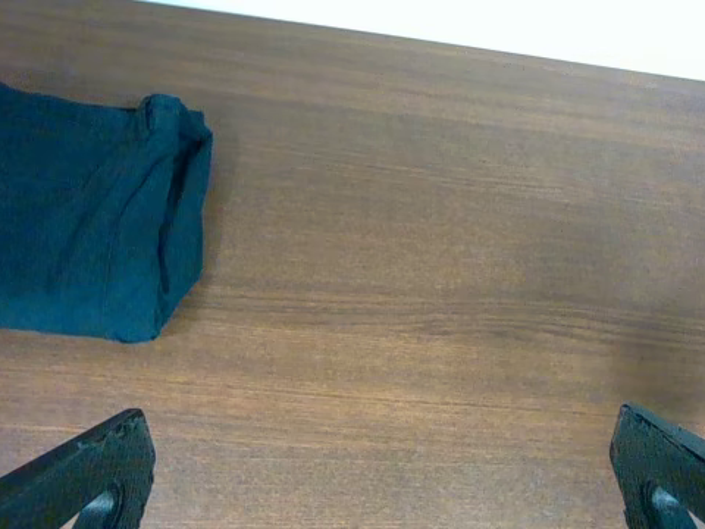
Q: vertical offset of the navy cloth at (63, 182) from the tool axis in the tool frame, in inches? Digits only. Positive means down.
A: 1.7
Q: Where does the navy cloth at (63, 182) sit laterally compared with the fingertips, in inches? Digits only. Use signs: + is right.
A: -10.8
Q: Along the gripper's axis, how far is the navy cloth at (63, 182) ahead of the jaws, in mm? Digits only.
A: 321
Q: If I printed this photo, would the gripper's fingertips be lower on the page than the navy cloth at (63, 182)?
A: yes
